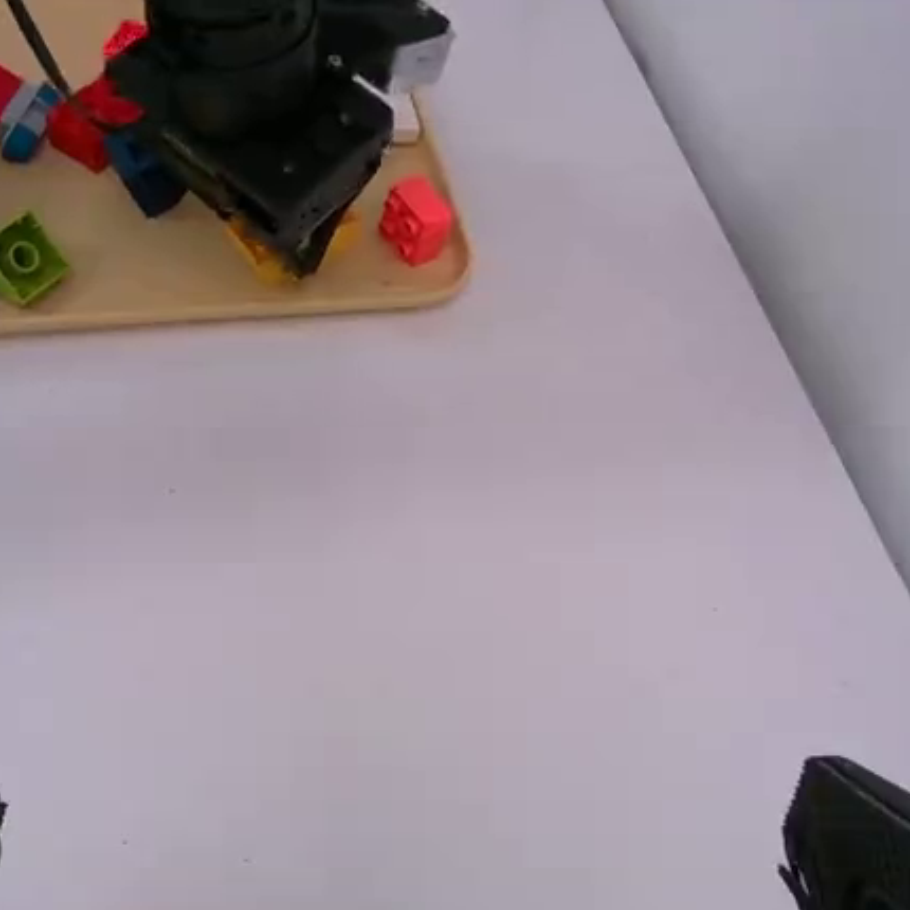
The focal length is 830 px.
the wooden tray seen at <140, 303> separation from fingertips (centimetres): 36.2
